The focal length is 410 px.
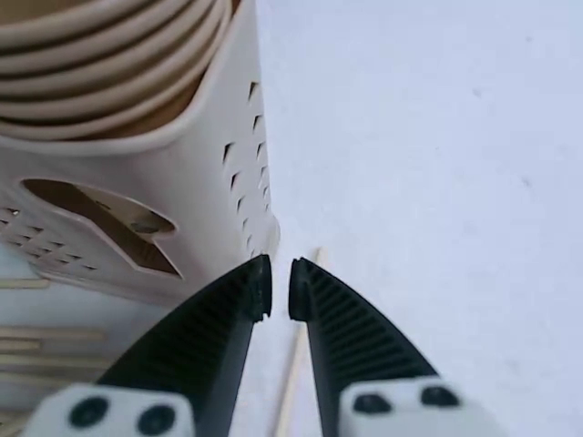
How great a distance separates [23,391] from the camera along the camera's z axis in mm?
218

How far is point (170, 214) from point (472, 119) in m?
0.247

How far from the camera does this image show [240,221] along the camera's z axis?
6.36 inches

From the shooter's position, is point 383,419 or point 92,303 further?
point 92,303

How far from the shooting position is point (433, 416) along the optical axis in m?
0.073

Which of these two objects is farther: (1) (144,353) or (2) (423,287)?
(2) (423,287)

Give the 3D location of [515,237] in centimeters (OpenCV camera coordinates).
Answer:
(13.2, 1.1, 25.2)

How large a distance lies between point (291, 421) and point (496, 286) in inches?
5.39

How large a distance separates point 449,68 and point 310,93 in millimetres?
111

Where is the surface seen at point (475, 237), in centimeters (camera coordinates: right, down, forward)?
(10.8, 1.1, 25.3)

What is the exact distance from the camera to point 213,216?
5.37 inches

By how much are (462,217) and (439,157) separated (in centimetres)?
4.7

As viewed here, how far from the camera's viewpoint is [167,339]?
97mm

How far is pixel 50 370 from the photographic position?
22.3 cm

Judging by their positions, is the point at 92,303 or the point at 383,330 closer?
the point at 383,330

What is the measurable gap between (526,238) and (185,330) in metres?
0.225

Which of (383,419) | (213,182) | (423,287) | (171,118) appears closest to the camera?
(383,419)

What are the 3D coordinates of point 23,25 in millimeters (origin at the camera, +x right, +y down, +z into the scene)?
(-51, -35, 75)

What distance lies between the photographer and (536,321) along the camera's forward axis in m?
0.228

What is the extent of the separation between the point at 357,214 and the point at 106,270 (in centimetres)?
14.8

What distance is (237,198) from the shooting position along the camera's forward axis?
0.151m

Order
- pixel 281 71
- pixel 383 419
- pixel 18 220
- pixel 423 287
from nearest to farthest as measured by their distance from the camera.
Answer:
pixel 383 419, pixel 18 220, pixel 423 287, pixel 281 71

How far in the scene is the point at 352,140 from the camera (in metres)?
0.291
